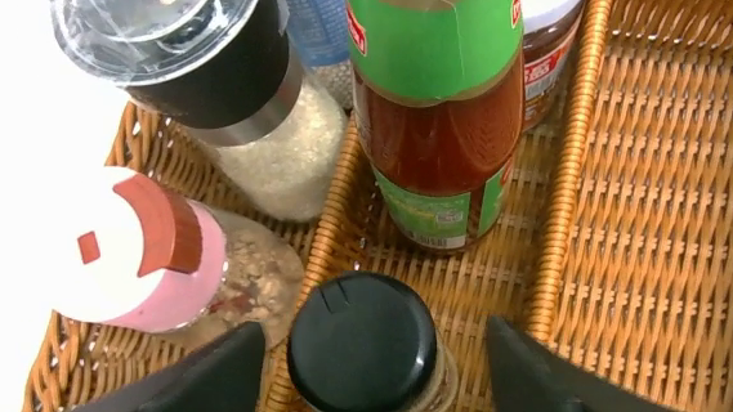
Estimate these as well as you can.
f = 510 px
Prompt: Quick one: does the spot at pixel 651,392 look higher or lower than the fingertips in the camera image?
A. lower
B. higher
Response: A

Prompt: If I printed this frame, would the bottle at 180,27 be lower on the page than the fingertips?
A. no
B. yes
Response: A

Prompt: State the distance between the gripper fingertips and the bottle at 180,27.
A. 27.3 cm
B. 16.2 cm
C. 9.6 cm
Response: C

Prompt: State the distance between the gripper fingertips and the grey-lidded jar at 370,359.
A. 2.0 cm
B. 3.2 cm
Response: A

